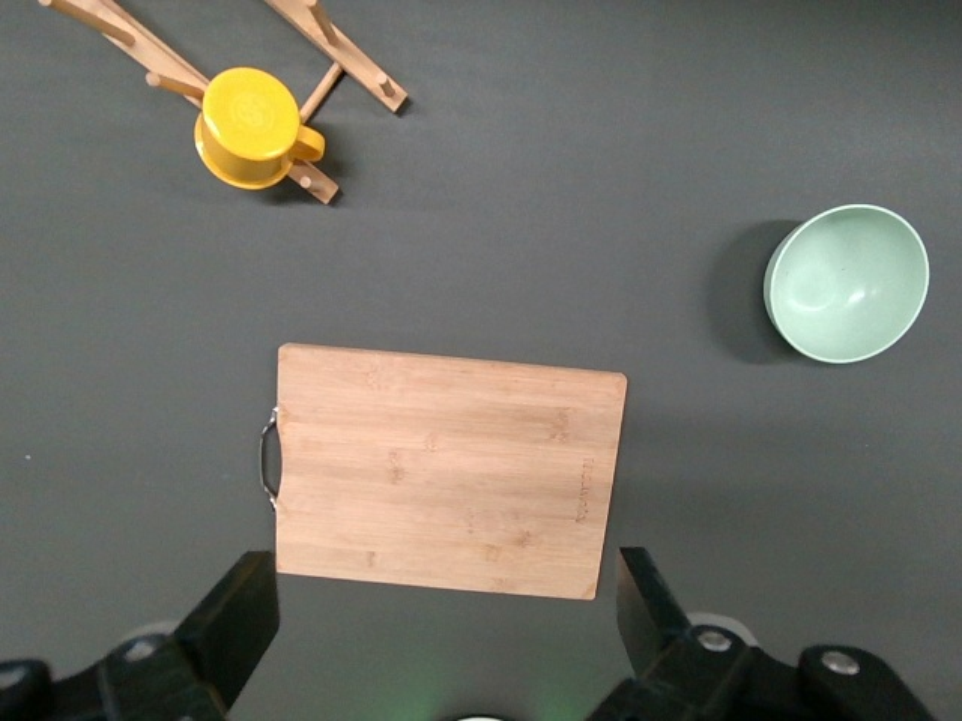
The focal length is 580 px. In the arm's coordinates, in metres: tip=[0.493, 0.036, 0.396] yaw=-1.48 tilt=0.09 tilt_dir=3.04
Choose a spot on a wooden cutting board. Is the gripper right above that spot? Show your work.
Wooden cutting board: pixel (436, 472)
Spot straight below the gripper: (482, 356)
Offset right in the picture ~ -0.047 m
Offset up in the picture ~ -0.113 m
Picture right, in the arm's axes = (cos(yaw), sin(yaw)) = (cos(-1.48), sin(-1.48)) = (0.091, -0.996)
Picture up, in the arm's axes = (-sin(yaw), cos(yaw)) = (0.996, 0.091)
Move = offset right * picture right + offset up * picture up = -0.047 * (0.091, -0.996) + (-0.113) * (0.996, 0.091) = (-0.117, 0.037) m
New position = tip + move = (0.493, 0.036) + (-0.117, 0.037) = (0.376, 0.073) m
Distance to move = sqrt((-0.117)**2 + 0.037**2) = 0.123 m
Lined up (within 0.02 m)? 0.123 >= 0.02, so no
